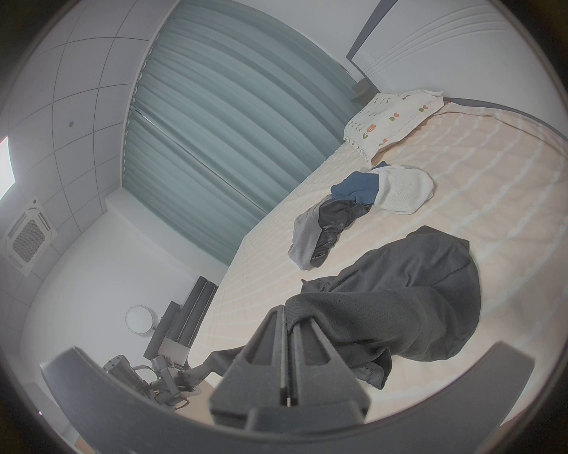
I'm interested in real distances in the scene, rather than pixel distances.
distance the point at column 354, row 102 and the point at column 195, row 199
~2276mm
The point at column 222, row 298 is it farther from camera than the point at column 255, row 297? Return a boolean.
true
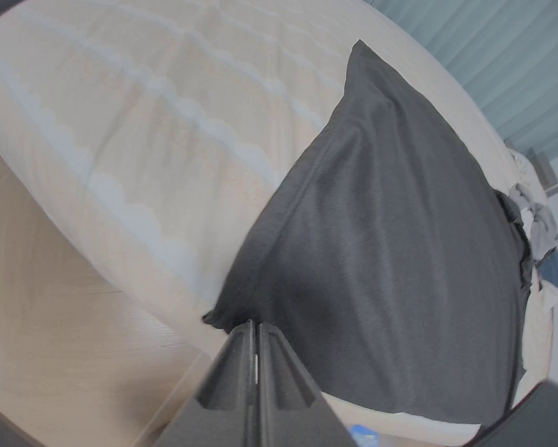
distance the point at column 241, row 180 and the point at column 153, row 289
~79mm
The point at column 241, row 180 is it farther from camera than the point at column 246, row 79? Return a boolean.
false
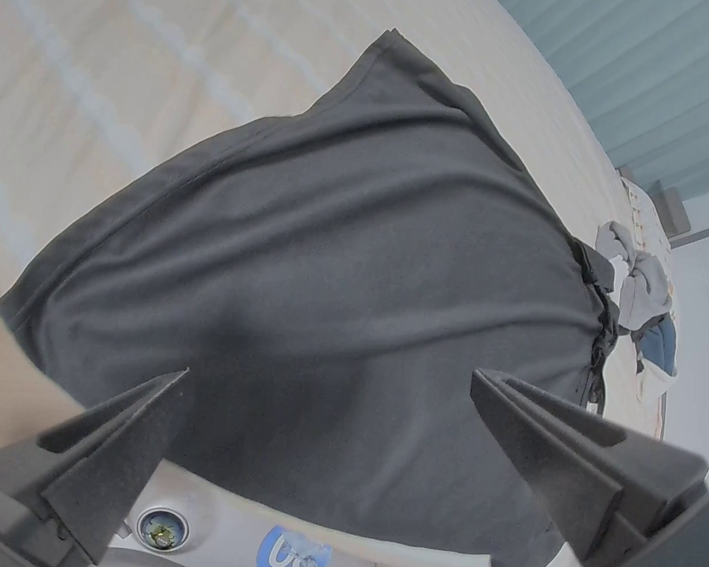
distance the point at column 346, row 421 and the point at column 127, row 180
~180mm
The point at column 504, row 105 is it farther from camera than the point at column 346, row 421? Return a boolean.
true
